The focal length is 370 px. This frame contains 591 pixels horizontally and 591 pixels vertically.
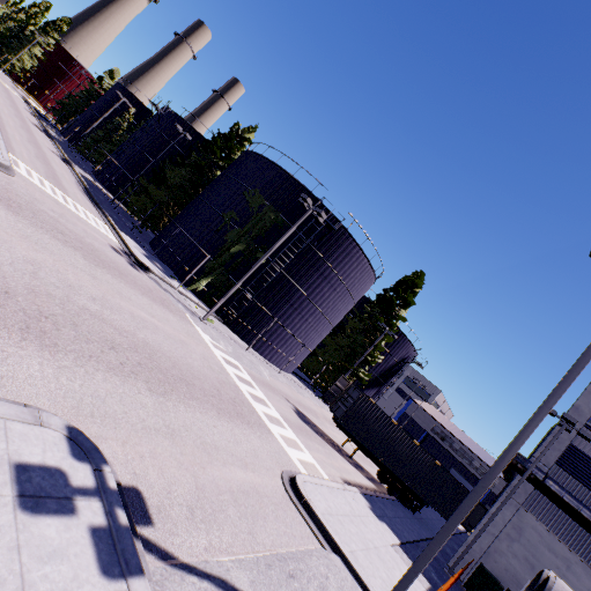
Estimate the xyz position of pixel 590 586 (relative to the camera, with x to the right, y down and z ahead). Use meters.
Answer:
(14.16, 13.92, 17.77)

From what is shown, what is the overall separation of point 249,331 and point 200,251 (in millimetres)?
7353

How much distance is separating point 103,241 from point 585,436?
27.4 meters

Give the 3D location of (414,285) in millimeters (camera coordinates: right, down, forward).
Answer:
(13601, -1263, 41455)

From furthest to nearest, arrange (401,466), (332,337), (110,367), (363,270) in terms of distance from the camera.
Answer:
1. (332,337)
2. (363,270)
3. (401,466)
4. (110,367)

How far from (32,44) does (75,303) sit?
91821mm

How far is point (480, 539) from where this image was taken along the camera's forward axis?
2028 centimetres

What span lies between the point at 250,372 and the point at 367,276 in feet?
52.0

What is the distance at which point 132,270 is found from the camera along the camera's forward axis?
66.8 feet

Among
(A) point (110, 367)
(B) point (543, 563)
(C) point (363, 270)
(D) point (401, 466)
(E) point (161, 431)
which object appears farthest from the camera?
(C) point (363, 270)

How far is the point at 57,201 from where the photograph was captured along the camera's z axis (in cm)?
1975

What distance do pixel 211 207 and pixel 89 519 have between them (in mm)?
28086

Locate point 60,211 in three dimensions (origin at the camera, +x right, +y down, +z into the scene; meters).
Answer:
(-11.58, -4.23, 18.71)

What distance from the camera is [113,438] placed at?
7.38 metres

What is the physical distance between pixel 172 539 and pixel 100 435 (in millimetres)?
2267

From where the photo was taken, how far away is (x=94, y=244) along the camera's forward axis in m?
18.4

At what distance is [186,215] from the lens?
32.1 meters

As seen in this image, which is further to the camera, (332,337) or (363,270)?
(332,337)

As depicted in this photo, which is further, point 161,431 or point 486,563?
point 486,563

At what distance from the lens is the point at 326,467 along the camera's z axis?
18.1 metres

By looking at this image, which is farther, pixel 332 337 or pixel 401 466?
pixel 332 337

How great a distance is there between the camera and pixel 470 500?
7.10 metres

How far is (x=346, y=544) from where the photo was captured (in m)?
11.3
